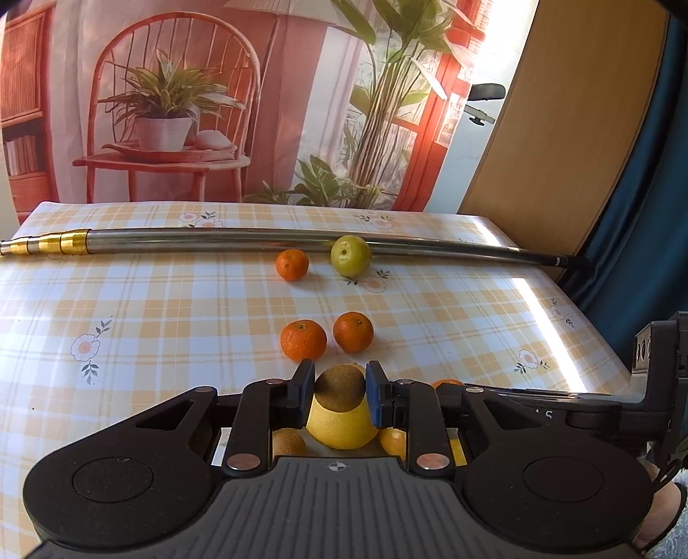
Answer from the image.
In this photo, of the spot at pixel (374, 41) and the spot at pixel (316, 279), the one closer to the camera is the spot at pixel (316, 279).
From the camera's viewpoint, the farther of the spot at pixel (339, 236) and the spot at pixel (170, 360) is the spot at pixel (339, 236).
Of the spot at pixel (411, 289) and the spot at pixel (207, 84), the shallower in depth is the spot at pixel (411, 289).
